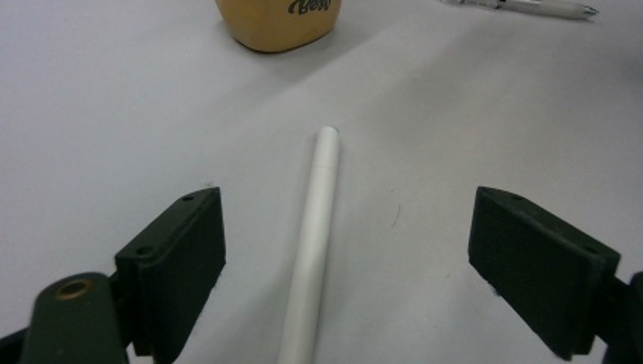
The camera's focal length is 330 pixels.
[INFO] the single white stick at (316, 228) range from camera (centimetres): 15
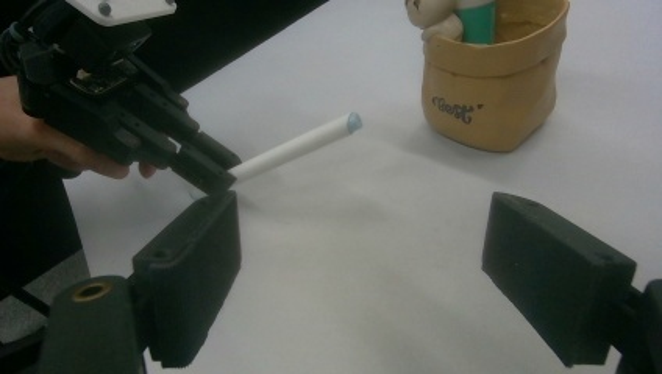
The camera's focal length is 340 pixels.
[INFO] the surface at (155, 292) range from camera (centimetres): 6
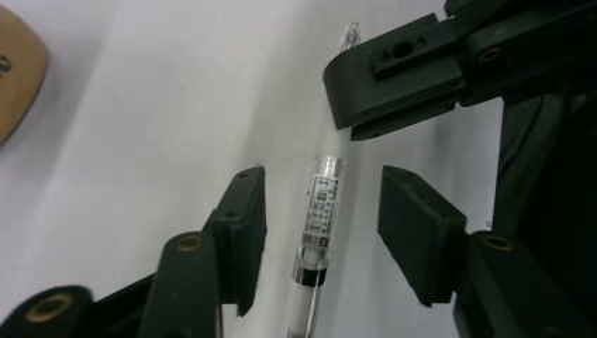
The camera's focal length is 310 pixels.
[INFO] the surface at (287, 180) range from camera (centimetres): 16
